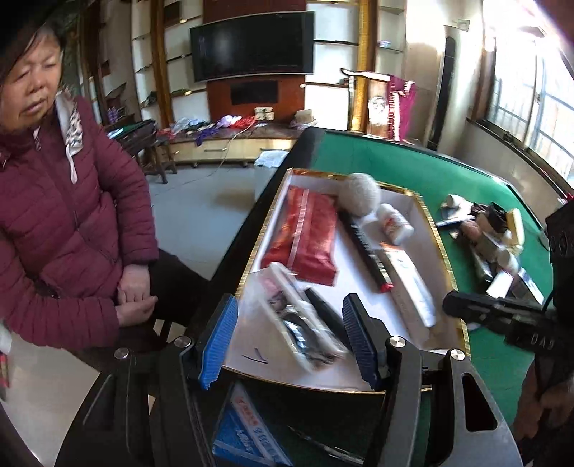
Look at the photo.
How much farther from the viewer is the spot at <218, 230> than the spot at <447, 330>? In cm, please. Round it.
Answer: About 118 cm.
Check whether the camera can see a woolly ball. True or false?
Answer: True.
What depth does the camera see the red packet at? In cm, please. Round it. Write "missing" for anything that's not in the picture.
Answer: About 25 cm.
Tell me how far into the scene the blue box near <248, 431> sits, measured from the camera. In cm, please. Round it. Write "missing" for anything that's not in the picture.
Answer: About 14 cm.
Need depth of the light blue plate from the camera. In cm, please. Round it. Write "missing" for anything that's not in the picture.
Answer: missing
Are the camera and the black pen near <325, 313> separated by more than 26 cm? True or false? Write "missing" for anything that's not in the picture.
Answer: False.
